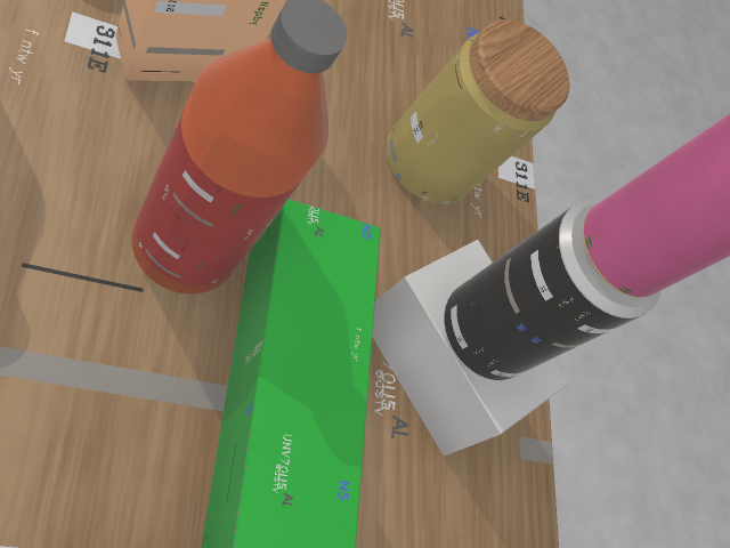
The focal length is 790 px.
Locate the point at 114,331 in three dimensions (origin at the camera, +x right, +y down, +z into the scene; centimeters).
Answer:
(-14.9, 3.4, 47.1)

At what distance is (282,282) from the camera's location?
45.6 centimetres

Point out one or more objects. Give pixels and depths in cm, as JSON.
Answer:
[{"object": "can", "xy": [536, 303], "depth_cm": 41.3}, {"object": "jar", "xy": [478, 112], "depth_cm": 52.0}, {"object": "box", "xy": [436, 368], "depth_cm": 50.3}, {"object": "bottle", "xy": [238, 151], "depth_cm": 36.5}]

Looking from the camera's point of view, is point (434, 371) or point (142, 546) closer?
point (142, 546)

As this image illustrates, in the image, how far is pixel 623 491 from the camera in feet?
4.72

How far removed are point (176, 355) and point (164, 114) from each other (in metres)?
0.17

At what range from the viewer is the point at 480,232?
62.8cm

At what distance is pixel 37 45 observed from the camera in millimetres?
523

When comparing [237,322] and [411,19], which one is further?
[411,19]

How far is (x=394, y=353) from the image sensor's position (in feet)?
1.75

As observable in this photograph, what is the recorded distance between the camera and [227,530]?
0.41 metres

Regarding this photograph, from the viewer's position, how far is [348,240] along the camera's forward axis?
488 millimetres

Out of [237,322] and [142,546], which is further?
[237,322]

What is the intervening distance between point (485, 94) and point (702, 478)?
128.0 cm

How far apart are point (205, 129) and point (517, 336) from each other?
19.9cm

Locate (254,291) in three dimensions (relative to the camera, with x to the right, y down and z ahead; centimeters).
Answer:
(-6.8, 1.1, 48.6)

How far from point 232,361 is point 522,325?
0.18 metres

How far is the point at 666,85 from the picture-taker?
2.00m
